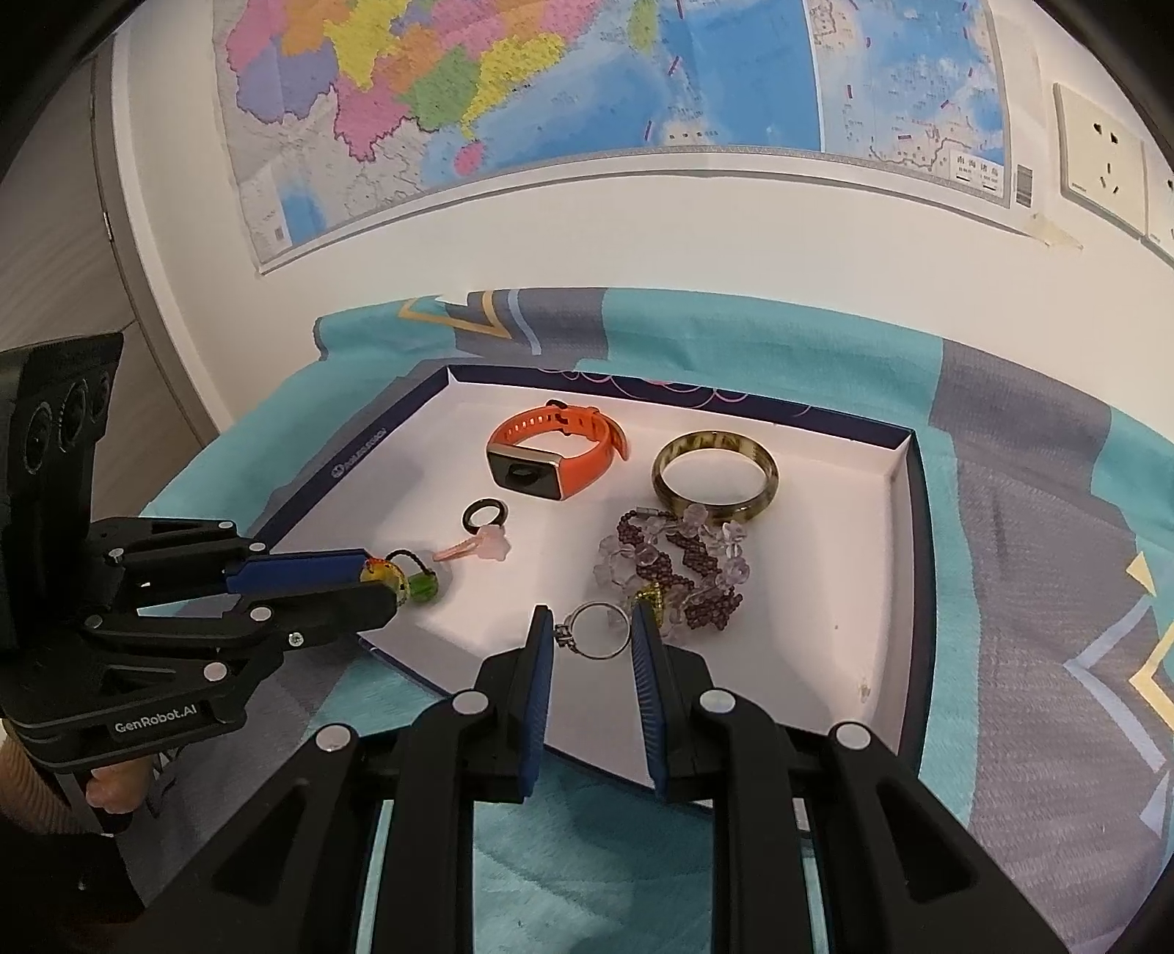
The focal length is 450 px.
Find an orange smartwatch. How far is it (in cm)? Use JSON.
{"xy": [532, 472], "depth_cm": 21.7}
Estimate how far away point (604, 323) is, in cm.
33.4
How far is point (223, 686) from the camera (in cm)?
7.8
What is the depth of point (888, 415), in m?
0.256
